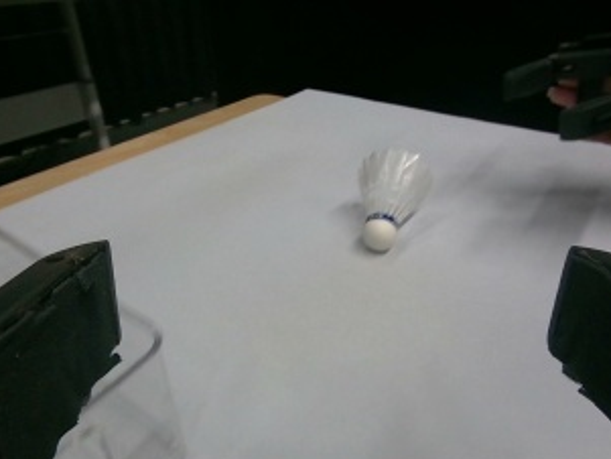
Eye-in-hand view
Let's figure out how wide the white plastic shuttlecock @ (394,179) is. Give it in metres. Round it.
Approximately 0.05 metres

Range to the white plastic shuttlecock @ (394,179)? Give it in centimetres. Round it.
Approximately 35 centimetres

